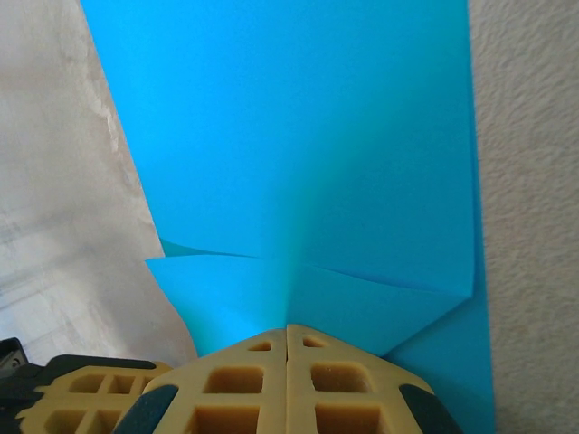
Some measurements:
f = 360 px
Question: Is the spot at (x=545, y=173) further away from the camera than the sheet at (x=289, y=136)?
Answer: No

Question: What's the camera's distance to the spot at (x=434, y=360), in cm? Answer in a sentence.
Answer: That's 6.7 cm.

Question: How far into the scene is the spot at (x=114, y=113), counting from the camera, in cm? Answer in a sentence.
Answer: It's about 11.6 cm away.

Question: How far back is the spot at (x=22, y=96) relative to the spot at (x=277, y=36), as seen by the camera, in cm? Answer in a sentence.
Answer: That's about 10.2 cm.

Question: Depth to the spot at (x=243, y=172), please. Give it in cm. Tell me briefly.
Answer: Maybe 8.6 cm.

Question: The spot at (x=230, y=258): more than 7 cm from the lens or not?
Answer: Yes

